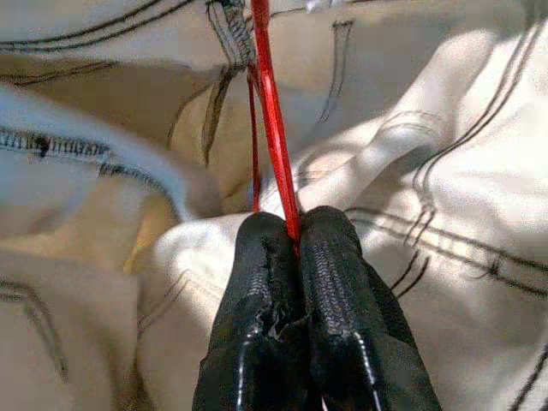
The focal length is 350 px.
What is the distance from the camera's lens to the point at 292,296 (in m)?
0.066

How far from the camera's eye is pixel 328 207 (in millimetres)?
88

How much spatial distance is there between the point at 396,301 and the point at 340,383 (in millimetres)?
19

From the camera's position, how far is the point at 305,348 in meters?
0.062

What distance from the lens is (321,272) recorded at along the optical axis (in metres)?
0.066

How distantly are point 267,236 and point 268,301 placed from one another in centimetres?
1.9

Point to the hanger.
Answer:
[271, 128]

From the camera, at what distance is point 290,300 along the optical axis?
0.212 ft

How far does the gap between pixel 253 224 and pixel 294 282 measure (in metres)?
0.019

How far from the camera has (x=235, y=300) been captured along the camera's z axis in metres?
0.064

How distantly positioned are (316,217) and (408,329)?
0.104 ft

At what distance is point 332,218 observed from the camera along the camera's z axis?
8.2 centimetres

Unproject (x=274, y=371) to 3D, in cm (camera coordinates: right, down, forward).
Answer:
(0.0, 2.7, 5.7)

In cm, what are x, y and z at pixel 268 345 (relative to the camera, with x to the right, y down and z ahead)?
(-0.1, 2.3, 5.7)

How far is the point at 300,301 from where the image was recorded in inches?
2.64
